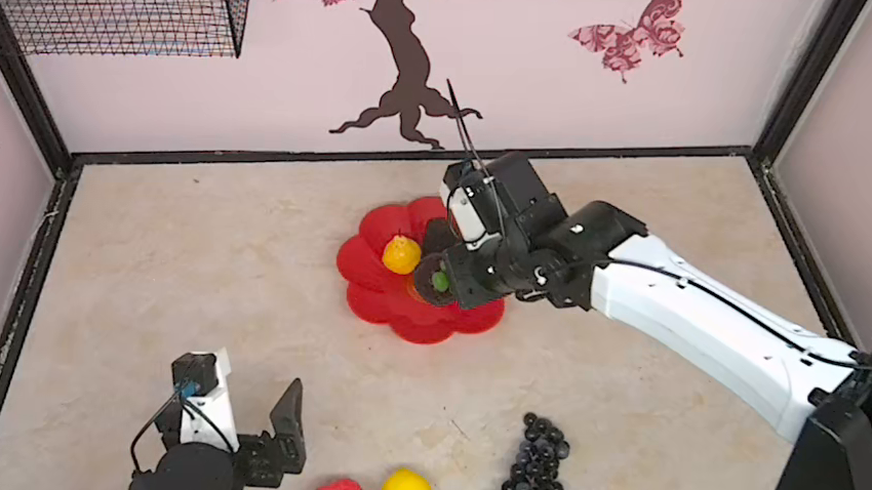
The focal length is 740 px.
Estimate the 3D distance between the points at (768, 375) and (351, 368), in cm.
58.5
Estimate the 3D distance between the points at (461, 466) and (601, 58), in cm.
66.1
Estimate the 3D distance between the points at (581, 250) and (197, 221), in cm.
72.1
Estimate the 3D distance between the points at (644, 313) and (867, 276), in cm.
68.4
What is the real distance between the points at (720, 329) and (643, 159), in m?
0.765
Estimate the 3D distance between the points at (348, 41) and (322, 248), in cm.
31.3
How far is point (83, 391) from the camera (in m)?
0.973
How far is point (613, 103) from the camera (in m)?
1.215
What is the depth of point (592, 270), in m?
0.582
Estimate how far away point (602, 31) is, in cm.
113.3
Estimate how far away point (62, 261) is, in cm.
110.1
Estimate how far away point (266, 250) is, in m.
1.115
